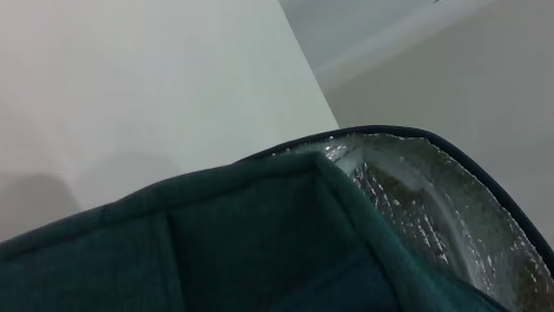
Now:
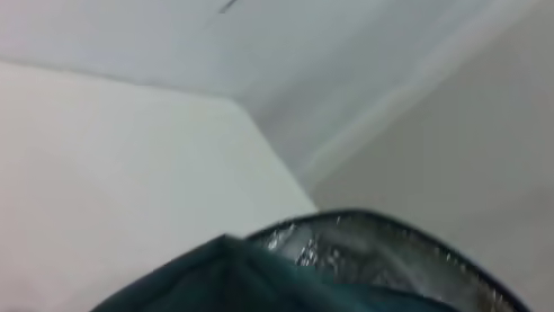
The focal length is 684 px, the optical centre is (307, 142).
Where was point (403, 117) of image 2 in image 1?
[433, 37]
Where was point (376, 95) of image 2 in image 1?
[411, 8]
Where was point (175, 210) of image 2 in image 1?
[187, 85]
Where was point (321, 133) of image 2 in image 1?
[347, 37]
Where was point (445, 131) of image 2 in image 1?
[473, 58]
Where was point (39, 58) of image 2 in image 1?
out of view
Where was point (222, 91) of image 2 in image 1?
out of view
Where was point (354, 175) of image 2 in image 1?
[371, 87]
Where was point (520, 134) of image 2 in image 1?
[550, 75]
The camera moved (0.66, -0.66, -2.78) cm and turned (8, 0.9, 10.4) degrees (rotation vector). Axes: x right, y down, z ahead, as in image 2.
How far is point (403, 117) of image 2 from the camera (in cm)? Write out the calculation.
Match in image 1: (433, 37)
Lens distortion: small
With the camera's turn undone = (433, 37) rotated by (-8, -0.9, -10.4) degrees = (408, 113)
Parallax in x = 408 - 403 = 5 px, too small to triangulate
Estimated depth ≈ 145.7 cm
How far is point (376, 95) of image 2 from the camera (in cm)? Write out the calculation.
Match in image 1: (411, 8)
Lens distortion: small
With the camera's turn undone = (411, 8) rotated by (-8, -0.9, -10.4) degrees = (381, 90)
Parallax in x = 381 - 376 = 5 px, too small to triangulate
Estimated depth ≈ 124.8 cm
